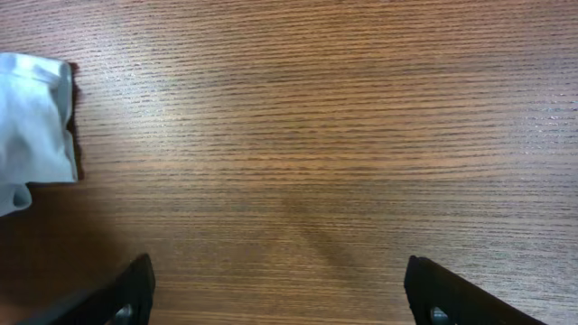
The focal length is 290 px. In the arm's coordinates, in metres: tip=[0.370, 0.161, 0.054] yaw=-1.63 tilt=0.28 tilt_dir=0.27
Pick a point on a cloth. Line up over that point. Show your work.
Cloth: pixel (37, 149)
Spot straight below the gripper: (297, 206)
Error right in the image ~ -0.151 m
Error up in the image ~ 0.028 m
Image right, in the arm's axes = (cos(yaw), sin(yaw)) = (cos(-1.63), sin(-1.63)) = (-0.059, -0.998)
Image up, in the arm's axes = (-sin(yaw), cos(yaw)) = (0.998, -0.059)
Move = error right * image right + error up * image up = -0.151 * (-0.059, -0.998) + 0.028 * (0.998, -0.059) = (0.037, 0.149) m
Goal = tip + move = (0.370, 0.161) + (0.037, 0.149) = (0.407, 0.310) m
Length of the move = sqrt(0.037**2 + 0.149**2) = 0.154 m
Lined up before the move (within 0.02 m)? 0.154 >= 0.02, so no
